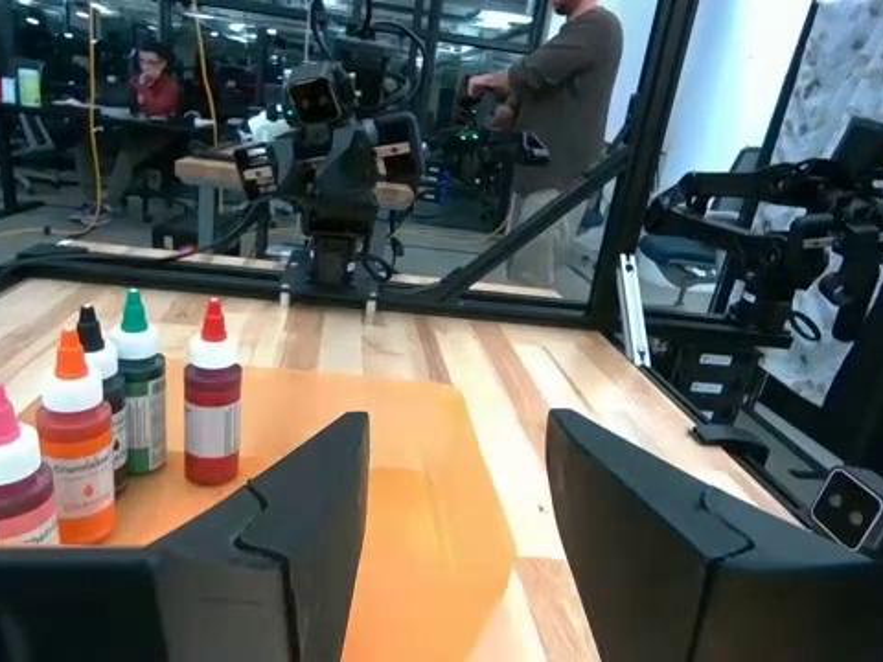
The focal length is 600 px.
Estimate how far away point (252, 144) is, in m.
0.583
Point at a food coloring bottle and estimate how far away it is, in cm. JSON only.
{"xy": [6, 504], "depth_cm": 23.6}
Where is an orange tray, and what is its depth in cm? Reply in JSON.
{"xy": [438, 548], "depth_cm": 35.9}
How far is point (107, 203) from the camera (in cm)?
384.0
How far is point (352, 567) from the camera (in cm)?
8.9
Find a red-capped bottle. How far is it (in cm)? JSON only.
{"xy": [214, 368], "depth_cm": 35.4}
